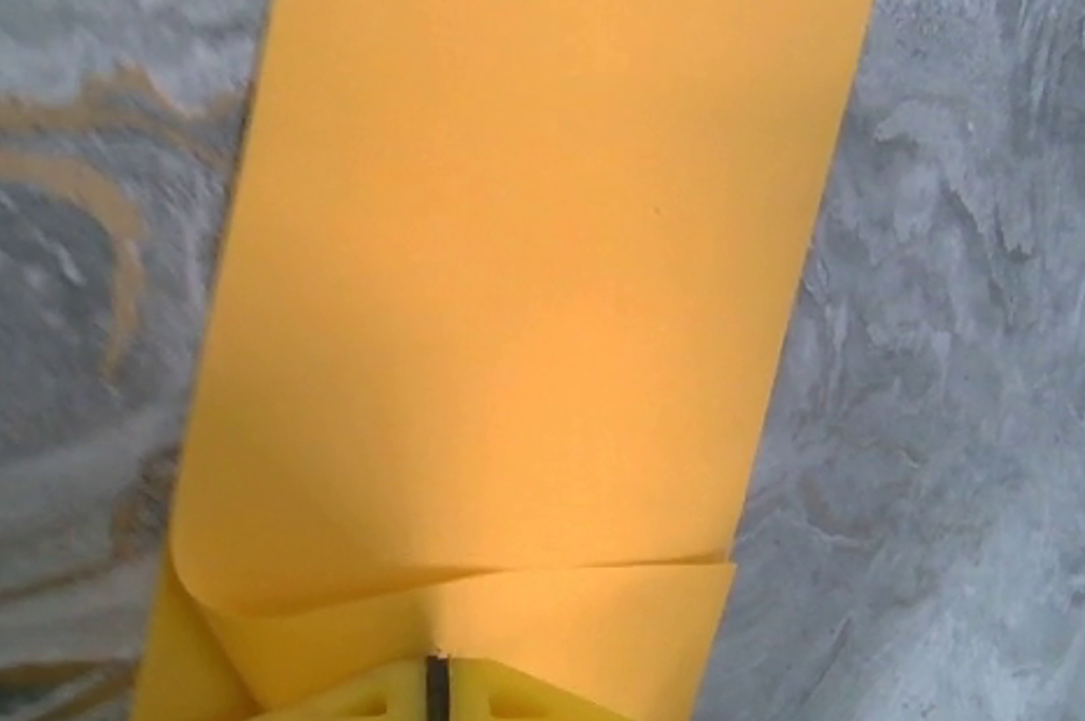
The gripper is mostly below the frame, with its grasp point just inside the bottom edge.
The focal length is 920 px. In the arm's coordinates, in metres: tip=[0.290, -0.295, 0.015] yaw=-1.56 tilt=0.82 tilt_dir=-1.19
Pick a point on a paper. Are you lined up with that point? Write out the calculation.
Paper: pixel (562, 43)
Where the gripper would land if lowered straight down: (413, 703)
Gap right in the image ≈ 0.018 m
Gap up in the image ≈ 0.067 m
Image right, in the arm's axes = (cos(yaw), sin(yaw)) = (cos(-1.56), sin(-1.56)) = (0.011, -1.000)
Image up, in the arm's axes = (-sin(yaw), cos(yaw)) = (1.000, 0.011)
Move = gap right × image right + gap up × image up = 0.018 × (0.011, -1.000) + 0.067 × (1.000, 0.011) = (0.067, -0.017) m
Target = tip + move = (0.290, -0.295) + (0.067, -0.017) = (0.357, -0.312) m
Length of the move = √(0.067² + (-0.017)²) = 0.069 m
Lined up (within 0.02 m)? 0.069 ≥ 0.02, so no
